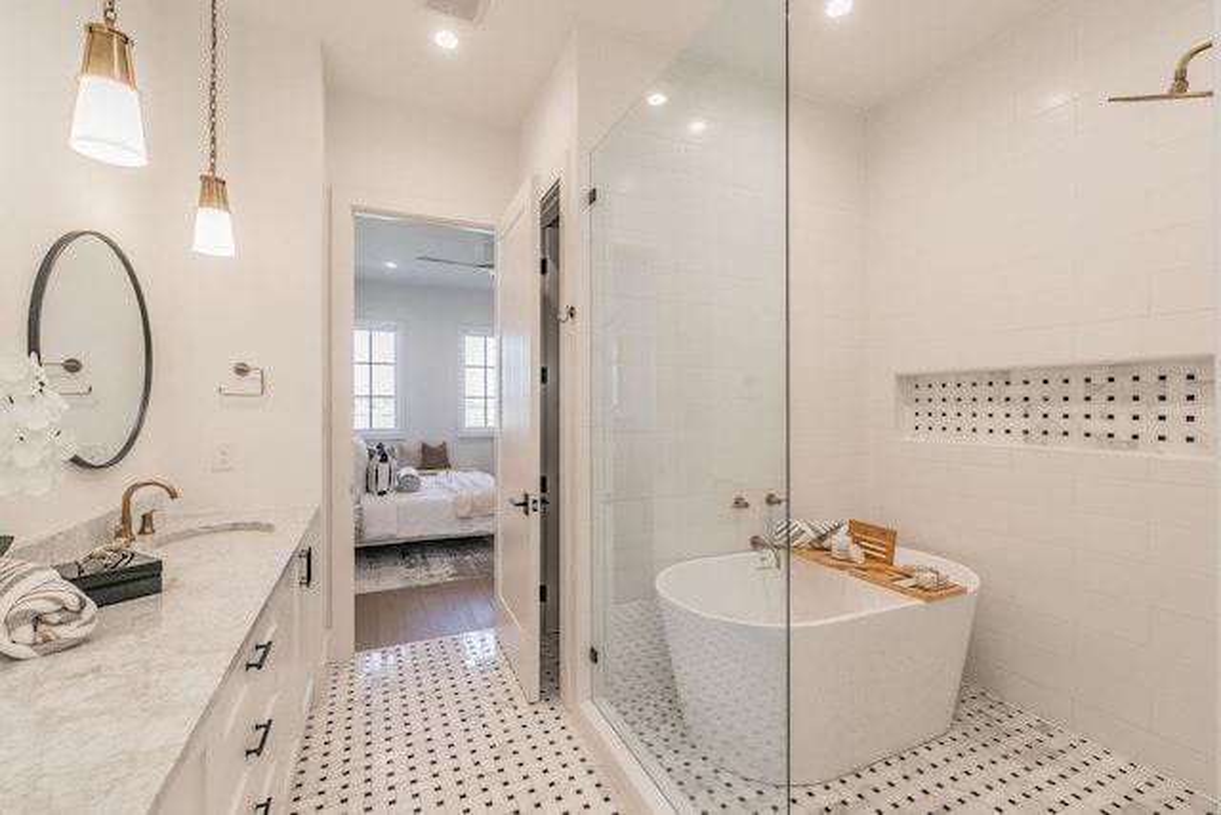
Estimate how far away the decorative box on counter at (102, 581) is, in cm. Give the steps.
Opposite edges: (69, 582), (162, 560)
Actual size ~ 21.4 cm
Size in pixels = sqrt((162 - 69)**2 + (582 - 560)**2) = 96 px
Focal length ~ 530 px
Depth = focal length * actual size / size in pixels = 530 * 21.4 / 96 = 118.1 cm
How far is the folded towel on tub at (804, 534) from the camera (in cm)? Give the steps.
Opposite edges: (775, 528), (844, 527)
Actual size ~ 34.6 cm
Size in pixels = sqrt((844 - 775)**2 + (528 - 527)**2) = 69 px
Depth = focal length * actual size / size in pixels = 530 * 34.6 / 69 = 265.8 cm
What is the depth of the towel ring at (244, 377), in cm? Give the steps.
Opposite edges: (216, 389), (266, 389)
Actual size ~ 20.6 cm
Size in pixels = 266 - 216 = 50 px
Depth = focal length * actual size / size in pixels = 530 * 20.6 / 50 = 218.4 cm
